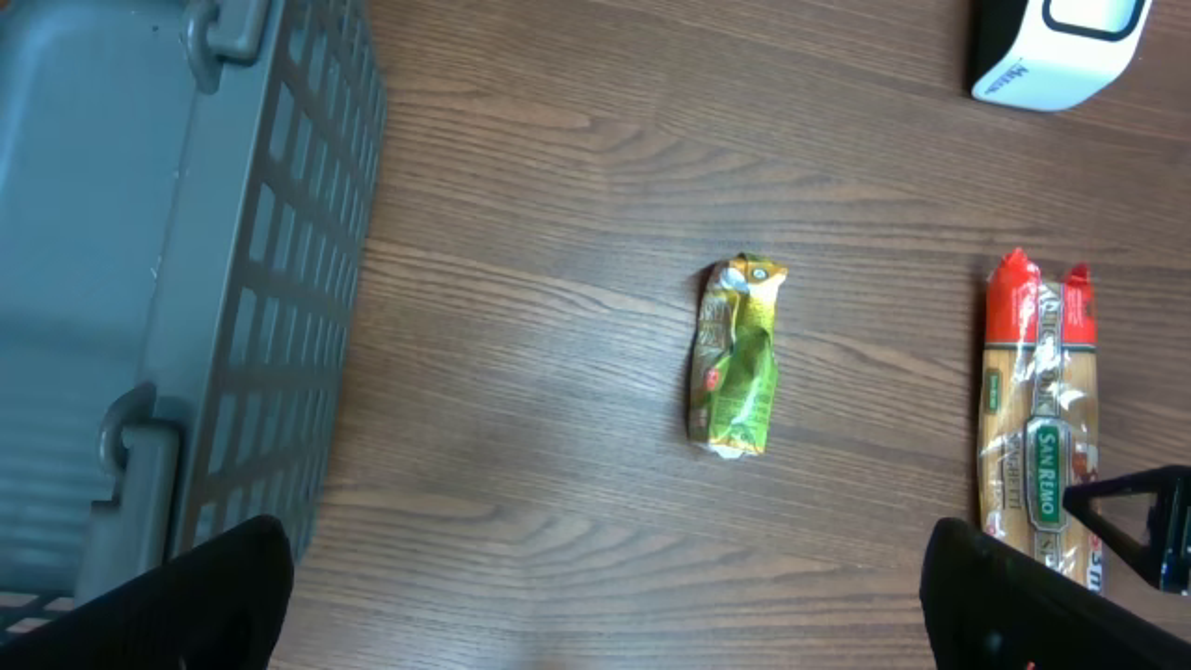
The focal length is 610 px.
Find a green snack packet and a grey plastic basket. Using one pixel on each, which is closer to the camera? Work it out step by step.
Green snack packet: at (734, 365), depth ≈ 39.3 cm
Grey plastic basket: at (192, 142), depth ≈ 17.7 cm
Depths: 17.7 < 39.3
Closer to the camera: grey plastic basket
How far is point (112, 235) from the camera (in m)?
0.39
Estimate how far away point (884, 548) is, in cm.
44.0
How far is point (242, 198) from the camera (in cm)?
18.0
